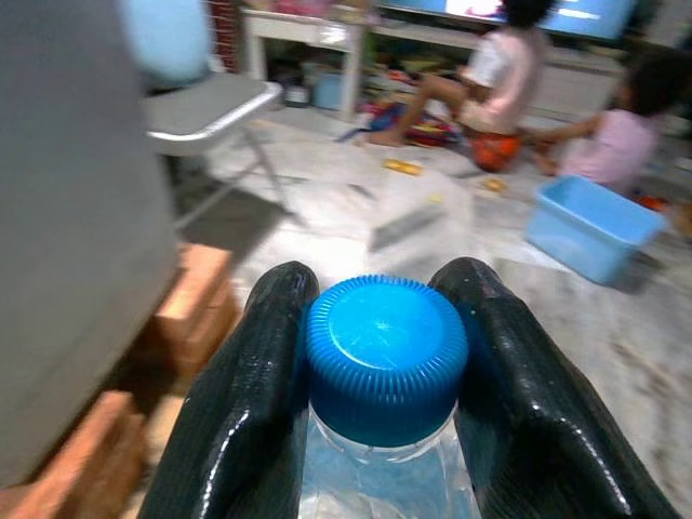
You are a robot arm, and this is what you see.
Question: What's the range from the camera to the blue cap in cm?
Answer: 7.0

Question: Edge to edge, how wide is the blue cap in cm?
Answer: 2.5

